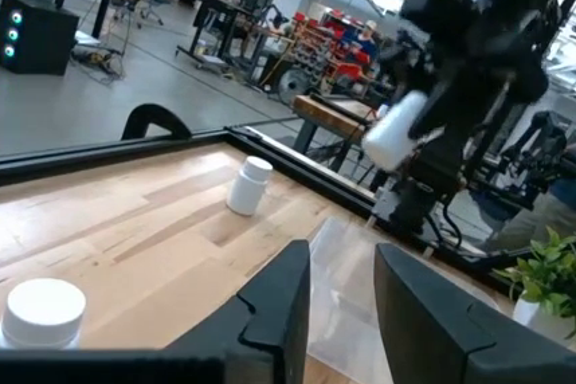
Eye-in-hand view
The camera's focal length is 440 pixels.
the bottle @ x=46, y=302 above/below tool axis (wrist cam) (inches; use signs: + is down) = 3.1
end effector approach distance the bottle @ x=46, y=302 (inches) = 3.9
sideways move to the bottle @ x=46, y=302 (inches; use signs: + is right) = -5.9
